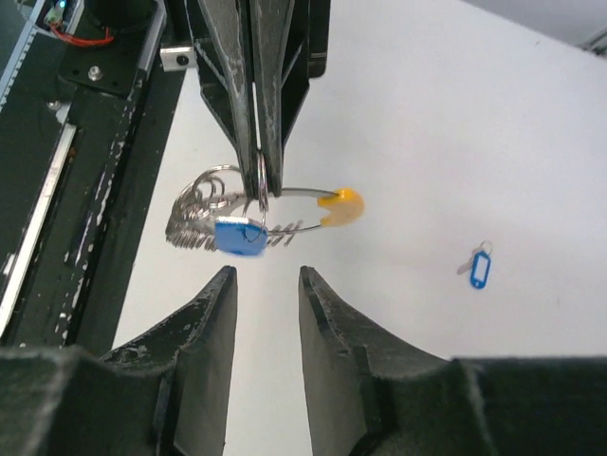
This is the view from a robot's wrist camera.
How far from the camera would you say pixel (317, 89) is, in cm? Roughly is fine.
around 51 cm
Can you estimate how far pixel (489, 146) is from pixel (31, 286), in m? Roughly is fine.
around 0.58 m
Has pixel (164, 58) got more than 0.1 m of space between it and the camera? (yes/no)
yes
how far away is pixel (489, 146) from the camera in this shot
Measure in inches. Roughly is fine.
around 23 in
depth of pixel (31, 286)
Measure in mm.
around 347 mm
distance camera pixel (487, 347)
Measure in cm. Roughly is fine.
around 49 cm
